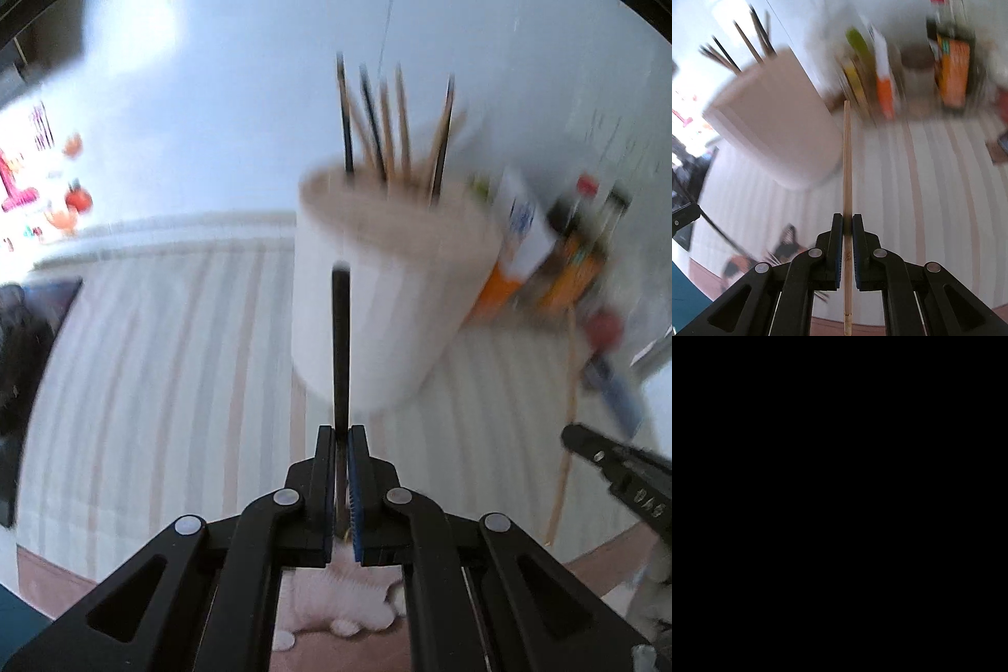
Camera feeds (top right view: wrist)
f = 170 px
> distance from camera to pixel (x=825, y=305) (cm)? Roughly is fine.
18 cm
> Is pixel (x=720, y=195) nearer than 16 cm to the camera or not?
no
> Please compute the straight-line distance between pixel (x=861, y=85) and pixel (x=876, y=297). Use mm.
324 mm
